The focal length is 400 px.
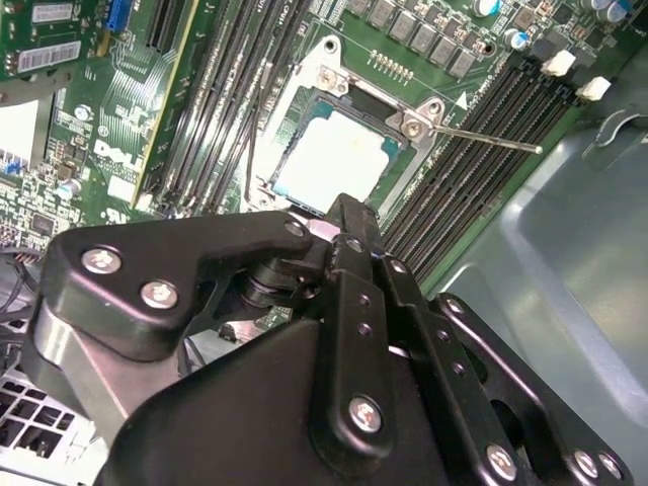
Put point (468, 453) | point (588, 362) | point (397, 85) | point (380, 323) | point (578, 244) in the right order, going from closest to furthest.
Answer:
1. point (468, 453)
2. point (380, 323)
3. point (588, 362)
4. point (578, 244)
5. point (397, 85)

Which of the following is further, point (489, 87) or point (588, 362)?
point (489, 87)

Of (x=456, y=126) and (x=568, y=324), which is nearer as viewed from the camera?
(x=568, y=324)

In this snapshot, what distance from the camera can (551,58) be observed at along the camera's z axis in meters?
0.17

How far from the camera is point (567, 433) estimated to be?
0.09 meters

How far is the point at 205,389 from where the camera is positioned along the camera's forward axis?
61 mm

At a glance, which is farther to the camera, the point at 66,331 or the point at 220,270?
the point at 220,270

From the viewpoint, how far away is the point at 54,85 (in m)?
0.16

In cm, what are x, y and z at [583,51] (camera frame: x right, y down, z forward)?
(11.3, -8.3, 17.2)

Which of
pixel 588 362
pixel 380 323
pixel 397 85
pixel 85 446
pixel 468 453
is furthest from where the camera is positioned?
pixel 85 446

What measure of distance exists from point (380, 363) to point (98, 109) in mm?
192

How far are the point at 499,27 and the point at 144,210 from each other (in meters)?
0.20

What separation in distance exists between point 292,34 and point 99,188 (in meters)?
0.13

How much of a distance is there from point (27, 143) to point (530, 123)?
24.6 centimetres

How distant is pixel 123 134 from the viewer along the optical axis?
0.662 feet

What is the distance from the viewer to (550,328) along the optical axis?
158 mm

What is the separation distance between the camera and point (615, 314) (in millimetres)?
136

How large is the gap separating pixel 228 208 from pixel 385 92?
0.337ft

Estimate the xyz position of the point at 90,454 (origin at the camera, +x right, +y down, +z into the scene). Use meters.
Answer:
(-0.123, 0.113, 0.210)

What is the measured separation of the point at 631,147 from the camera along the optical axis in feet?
0.53

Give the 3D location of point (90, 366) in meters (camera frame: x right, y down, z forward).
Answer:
(-0.037, 0.020, 0.063)

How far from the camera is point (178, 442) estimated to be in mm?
52

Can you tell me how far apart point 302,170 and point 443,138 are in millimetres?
72
